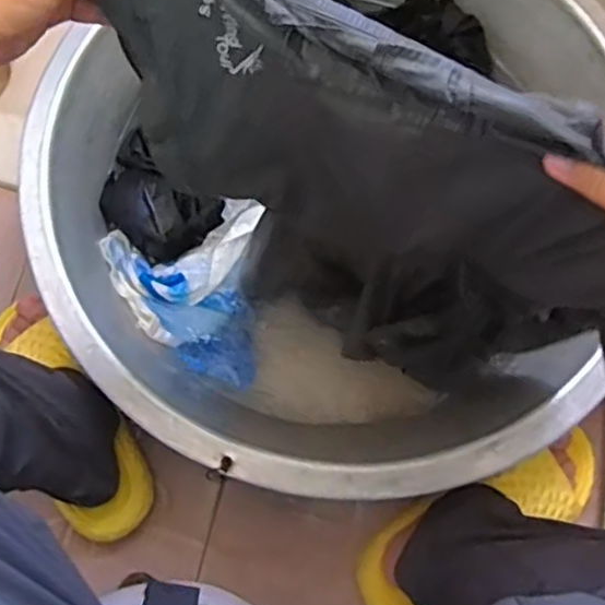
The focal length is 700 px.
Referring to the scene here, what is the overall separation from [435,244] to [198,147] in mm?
181

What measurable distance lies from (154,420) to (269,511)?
0.723ft

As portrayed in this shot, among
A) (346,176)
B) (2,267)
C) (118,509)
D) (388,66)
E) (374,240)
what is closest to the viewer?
(388,66)

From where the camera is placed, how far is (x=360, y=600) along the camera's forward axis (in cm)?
75.6

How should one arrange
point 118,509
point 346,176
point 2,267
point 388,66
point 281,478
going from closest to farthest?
point 388,66
point 346,176
point 281,478
point 118,509
point 2,267

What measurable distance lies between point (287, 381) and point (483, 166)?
0.425 meters

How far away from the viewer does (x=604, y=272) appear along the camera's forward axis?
41.2 centimetres

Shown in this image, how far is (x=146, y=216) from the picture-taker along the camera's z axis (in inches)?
30.09

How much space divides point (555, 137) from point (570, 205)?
0.193 feet

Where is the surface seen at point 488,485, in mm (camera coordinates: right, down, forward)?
(182, 178, 716)

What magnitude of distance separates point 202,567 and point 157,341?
0.799ft

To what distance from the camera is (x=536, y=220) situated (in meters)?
0.414

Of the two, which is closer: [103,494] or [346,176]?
[346,176]

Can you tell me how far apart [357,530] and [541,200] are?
0.496m

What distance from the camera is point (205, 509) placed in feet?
2.564

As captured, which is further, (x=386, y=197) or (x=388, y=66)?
(x=386, y=197)

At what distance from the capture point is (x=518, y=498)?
0.713 meters

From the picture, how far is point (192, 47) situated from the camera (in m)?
0.404

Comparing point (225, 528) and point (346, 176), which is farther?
point (225, 528)

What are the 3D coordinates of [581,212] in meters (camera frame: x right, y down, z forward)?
(0.151, -0.050, 0.386)

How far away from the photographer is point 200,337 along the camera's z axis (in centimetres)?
77.0

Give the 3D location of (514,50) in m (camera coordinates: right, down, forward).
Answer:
(0.254, -0.303, 0.835)

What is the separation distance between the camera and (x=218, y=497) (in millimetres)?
788
